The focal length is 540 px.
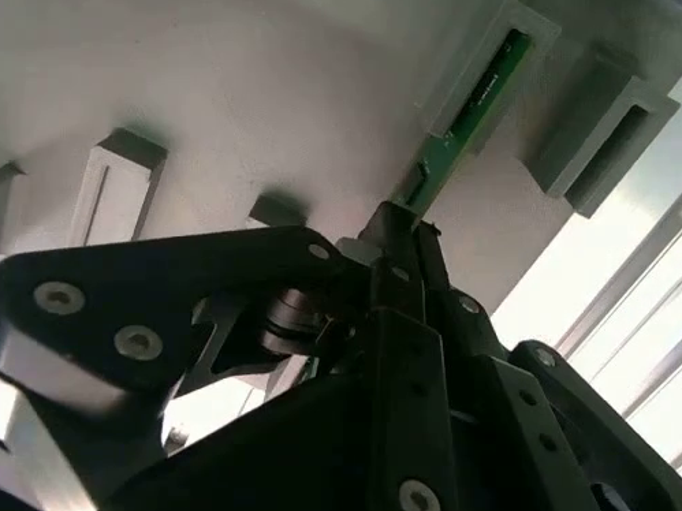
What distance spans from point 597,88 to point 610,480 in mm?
96

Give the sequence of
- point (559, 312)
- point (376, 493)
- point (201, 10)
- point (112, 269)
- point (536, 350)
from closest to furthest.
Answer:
point (376, 493) → point (112, 269) → point (536, 350) → point (201, 10) → point (559, 312)

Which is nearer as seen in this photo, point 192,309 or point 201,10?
point 192,309

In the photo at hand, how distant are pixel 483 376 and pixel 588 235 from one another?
0.100 m

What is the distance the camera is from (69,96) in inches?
6.25

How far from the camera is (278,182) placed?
0.167 m

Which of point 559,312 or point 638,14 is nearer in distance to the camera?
point 638,14

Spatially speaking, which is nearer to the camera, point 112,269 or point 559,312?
point 112,269

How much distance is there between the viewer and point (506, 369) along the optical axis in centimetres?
10.1

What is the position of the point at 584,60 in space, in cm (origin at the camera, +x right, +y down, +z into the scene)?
(6.6, -5.3, 14.4)

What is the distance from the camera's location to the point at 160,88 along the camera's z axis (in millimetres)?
156

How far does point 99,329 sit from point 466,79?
0.098 metres

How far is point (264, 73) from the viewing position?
0.497ft

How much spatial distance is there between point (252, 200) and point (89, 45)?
6.1cm

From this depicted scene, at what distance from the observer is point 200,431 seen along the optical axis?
0.778ft

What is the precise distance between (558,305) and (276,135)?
4.53 inches

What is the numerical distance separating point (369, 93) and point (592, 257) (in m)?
0.095

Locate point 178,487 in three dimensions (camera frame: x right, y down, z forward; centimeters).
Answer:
(-1.9, 2.7, 6.3)

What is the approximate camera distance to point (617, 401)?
21.3 centimetres

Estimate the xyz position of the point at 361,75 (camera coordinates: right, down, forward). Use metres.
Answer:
(0.006, -0.050, 0.150)

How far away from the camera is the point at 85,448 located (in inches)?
2.75

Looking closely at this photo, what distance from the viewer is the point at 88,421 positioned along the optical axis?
0.072 meters

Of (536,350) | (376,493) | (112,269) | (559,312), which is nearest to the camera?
(376,493)
